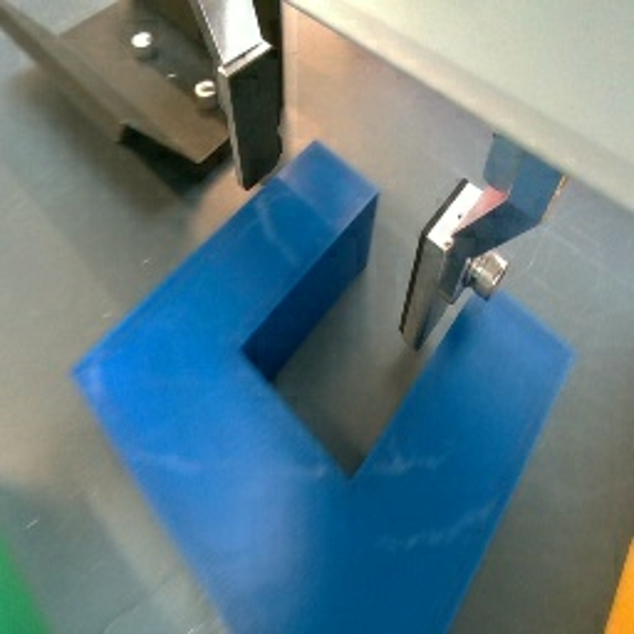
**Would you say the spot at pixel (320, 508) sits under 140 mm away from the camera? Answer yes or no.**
Yes

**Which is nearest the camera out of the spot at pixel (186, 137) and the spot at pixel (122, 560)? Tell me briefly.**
The spot at pixel (122, 560) sits closer.

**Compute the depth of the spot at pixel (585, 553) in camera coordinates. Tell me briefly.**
Its depth is about 114 mm.

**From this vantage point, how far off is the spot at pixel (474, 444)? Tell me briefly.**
About 96 mm from the camera.

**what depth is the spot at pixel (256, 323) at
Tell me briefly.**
I'd say 110 mm.

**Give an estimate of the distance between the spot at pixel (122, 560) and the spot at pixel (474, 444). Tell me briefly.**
Just about 101 mm.

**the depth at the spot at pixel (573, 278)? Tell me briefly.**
156 mm or so.

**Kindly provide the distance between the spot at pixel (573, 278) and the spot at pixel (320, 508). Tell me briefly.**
Around 131 mm, point to point.

